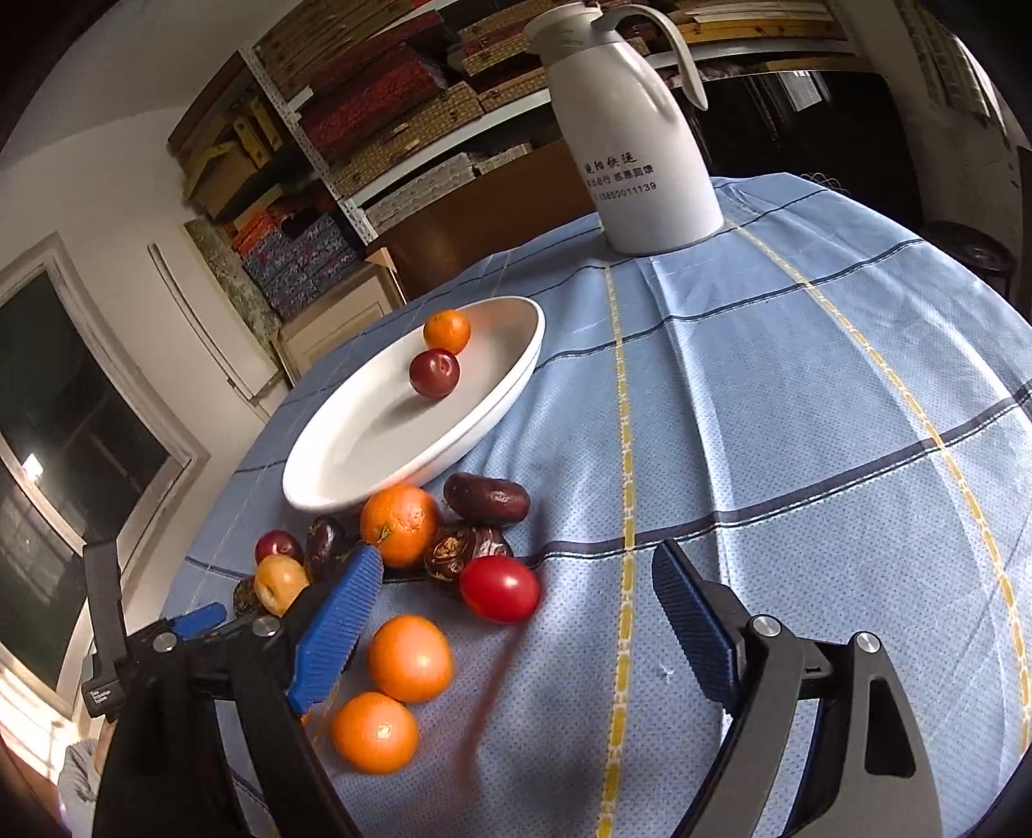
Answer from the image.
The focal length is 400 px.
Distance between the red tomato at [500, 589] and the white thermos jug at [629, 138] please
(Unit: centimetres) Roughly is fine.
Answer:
39 centimetres
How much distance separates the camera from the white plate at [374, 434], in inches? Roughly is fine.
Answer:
13 inches
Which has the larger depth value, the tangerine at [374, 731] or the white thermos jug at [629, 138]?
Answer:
The white thermos jug
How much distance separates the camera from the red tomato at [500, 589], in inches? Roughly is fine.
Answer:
6 inches
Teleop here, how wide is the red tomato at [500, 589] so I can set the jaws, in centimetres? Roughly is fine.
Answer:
3 centimetres
